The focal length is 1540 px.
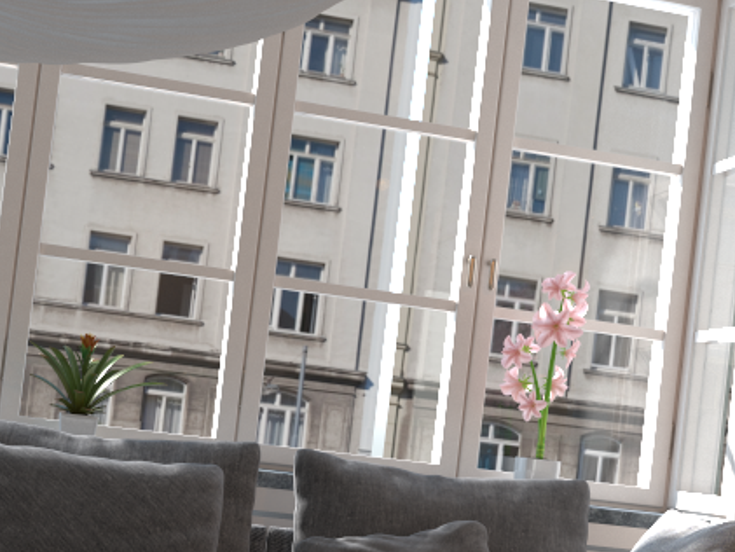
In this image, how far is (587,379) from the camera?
53923mm

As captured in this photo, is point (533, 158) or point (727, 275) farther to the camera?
point (533, 158)

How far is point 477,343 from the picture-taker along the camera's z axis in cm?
474

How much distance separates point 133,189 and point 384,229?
9737 mm

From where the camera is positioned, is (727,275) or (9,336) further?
(727,275)

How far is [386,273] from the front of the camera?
190 ft

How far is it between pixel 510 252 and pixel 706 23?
50300 millimetres

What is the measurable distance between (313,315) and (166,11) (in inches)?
2205

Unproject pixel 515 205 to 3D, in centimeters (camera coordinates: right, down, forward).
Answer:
(529, -248, 5535)

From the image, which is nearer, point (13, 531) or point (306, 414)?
point (13, 531)

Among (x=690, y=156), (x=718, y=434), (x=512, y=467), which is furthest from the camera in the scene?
(x=512, y=467)

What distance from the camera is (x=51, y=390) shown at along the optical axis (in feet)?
192

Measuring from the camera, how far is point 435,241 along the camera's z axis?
55653 millimetres

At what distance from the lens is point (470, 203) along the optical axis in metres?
4.77

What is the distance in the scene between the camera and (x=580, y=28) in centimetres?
5566

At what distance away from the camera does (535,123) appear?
182ft

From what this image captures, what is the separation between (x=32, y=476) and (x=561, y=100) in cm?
5284

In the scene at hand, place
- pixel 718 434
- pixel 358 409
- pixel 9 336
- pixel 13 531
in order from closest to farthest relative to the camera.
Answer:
pixel 13 531 → pixel 9 336 → pixel 718 434 → pixel 358 409

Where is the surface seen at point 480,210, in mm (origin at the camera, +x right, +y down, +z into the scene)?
(349, -198, 4776)

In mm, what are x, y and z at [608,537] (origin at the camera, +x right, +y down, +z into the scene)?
(703, 761, 4447)

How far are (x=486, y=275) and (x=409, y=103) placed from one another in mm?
54291

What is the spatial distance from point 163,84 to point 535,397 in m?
1.43

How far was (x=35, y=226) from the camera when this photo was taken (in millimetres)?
4483
